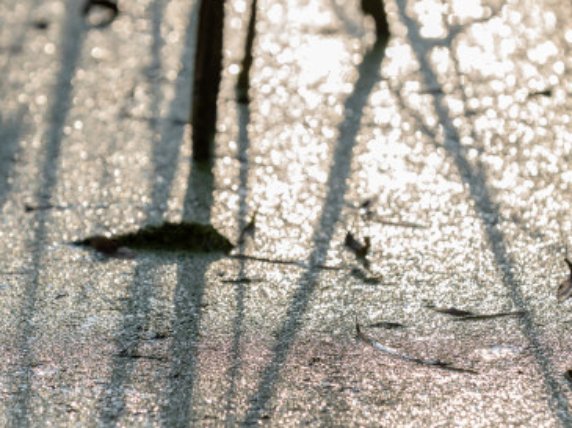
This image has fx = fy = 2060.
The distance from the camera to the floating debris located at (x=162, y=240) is 108.5 centimetres.
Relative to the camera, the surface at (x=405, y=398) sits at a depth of 97.0 centimetres.
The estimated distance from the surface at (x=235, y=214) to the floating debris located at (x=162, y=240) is 4.5 centimetres.
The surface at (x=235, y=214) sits 110.8 centimetres from the camera.
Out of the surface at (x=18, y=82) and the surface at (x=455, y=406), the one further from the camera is the surface at (x=18, y=82).
